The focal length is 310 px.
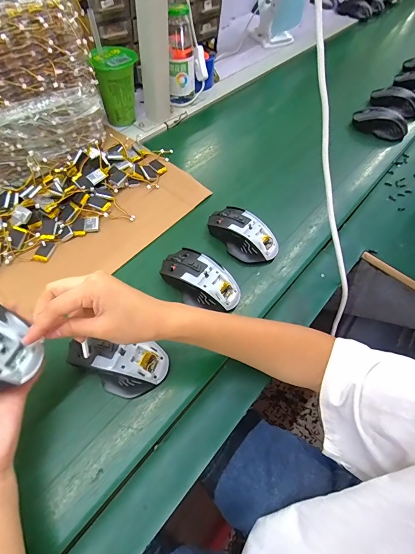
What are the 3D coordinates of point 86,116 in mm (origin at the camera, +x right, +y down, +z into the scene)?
(-210, -278, 533)

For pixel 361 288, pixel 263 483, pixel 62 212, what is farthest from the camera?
pixel 361 288

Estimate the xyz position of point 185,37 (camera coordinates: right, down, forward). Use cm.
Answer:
(-4.5, -47.9, 62.2)

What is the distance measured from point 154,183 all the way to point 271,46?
28.76 inches

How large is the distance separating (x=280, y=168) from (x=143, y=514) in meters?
1.161

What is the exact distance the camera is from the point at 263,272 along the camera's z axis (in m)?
0.466

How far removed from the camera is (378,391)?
29.5 centimetres

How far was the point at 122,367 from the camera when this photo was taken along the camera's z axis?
1.109 feet

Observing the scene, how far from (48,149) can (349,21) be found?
4.173ft

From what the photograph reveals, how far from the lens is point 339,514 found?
284 mm

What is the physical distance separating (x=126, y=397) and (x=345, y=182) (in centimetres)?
60.7

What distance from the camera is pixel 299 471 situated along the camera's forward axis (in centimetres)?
42.8

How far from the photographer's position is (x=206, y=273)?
1.362 ft

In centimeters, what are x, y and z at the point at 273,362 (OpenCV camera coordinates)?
(7.2, 9.4, 33.9)

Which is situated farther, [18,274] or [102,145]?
[102,145]

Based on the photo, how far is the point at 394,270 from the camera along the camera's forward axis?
48.2cm

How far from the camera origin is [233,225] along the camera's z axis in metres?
0.465

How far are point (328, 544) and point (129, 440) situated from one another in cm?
21.6

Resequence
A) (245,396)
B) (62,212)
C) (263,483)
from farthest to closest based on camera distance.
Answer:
(62,212) → (263,483) → (245,396)

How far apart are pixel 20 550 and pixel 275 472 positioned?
0.986 ft

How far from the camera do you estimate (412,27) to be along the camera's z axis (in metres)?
1.786

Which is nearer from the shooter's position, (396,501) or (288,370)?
(396,501)

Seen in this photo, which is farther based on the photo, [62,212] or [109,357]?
[62,212]
